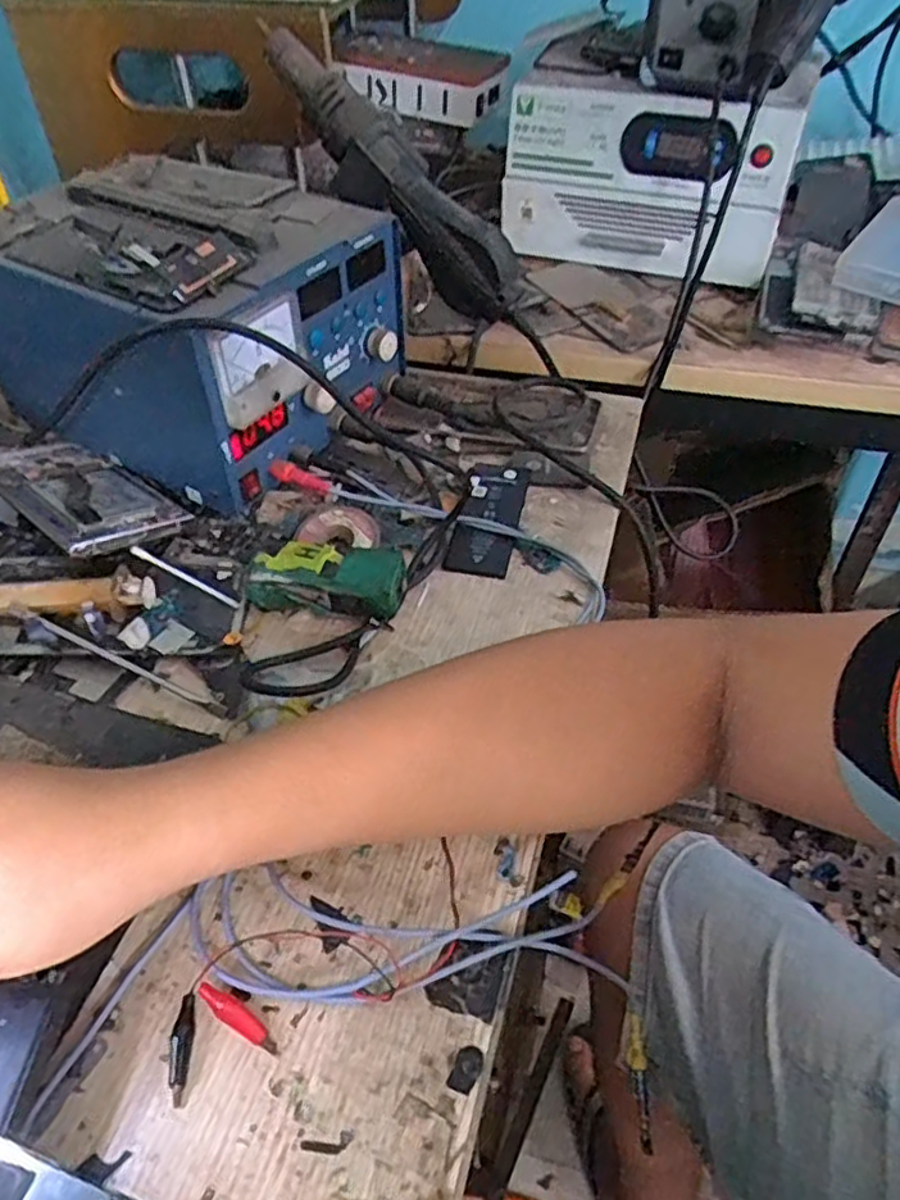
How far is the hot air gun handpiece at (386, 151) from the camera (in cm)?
53.9
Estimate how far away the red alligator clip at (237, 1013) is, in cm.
31.2
